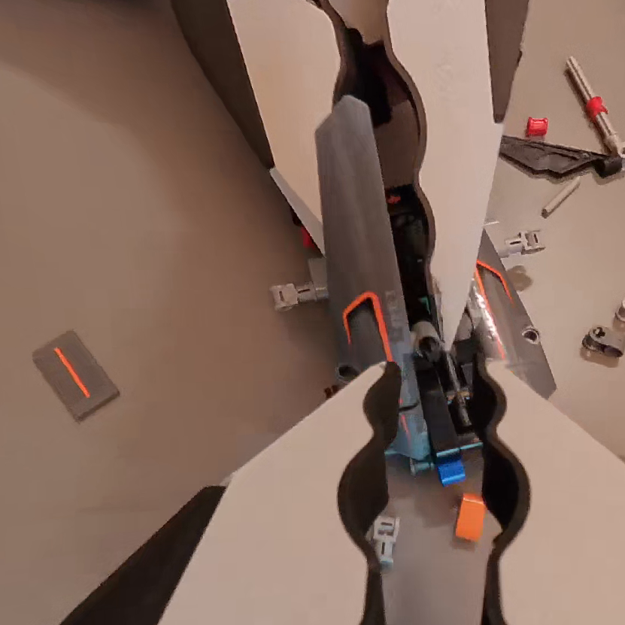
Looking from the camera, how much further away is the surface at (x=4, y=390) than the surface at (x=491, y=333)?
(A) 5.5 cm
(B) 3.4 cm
(A)
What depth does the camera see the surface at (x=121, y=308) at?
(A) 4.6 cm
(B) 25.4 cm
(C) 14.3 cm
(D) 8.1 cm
(B)
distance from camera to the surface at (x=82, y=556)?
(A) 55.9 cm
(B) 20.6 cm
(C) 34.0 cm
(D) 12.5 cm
(B)
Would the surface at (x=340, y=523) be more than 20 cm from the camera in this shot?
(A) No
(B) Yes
(A)
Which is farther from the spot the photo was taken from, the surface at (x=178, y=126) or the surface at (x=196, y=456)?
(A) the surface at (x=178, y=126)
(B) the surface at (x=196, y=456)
(A)
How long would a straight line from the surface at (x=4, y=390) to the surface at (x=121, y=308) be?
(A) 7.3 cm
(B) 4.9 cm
(B)
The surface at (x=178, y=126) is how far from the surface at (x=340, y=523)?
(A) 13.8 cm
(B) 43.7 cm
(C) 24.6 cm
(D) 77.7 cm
(C)
